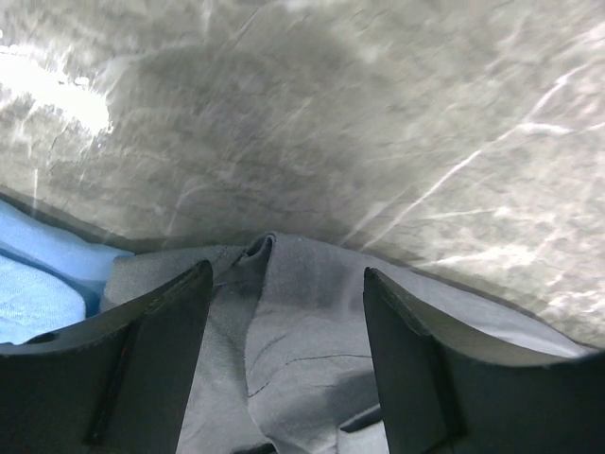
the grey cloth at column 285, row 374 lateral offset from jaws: left 2 millimetres
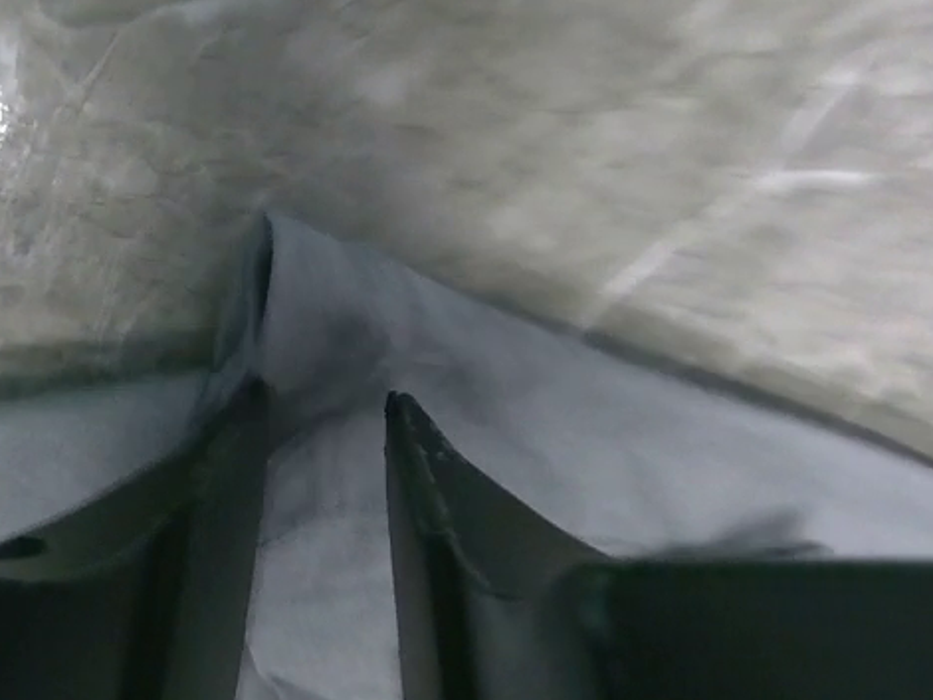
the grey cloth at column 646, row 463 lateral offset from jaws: right 76 millimetres
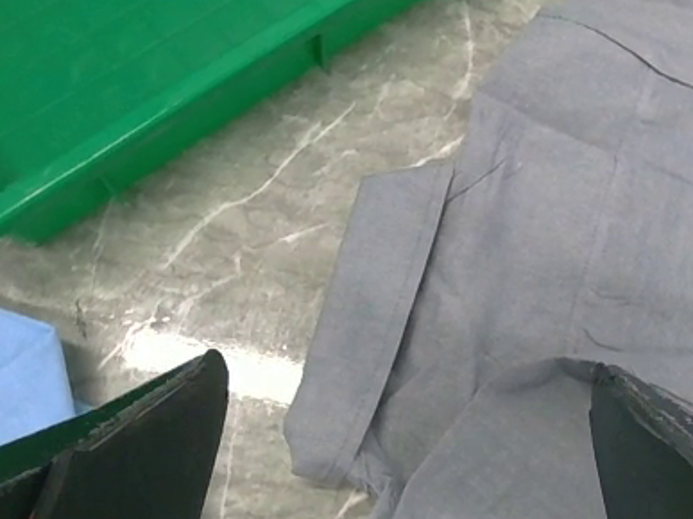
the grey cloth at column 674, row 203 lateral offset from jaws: right 135 millimetres
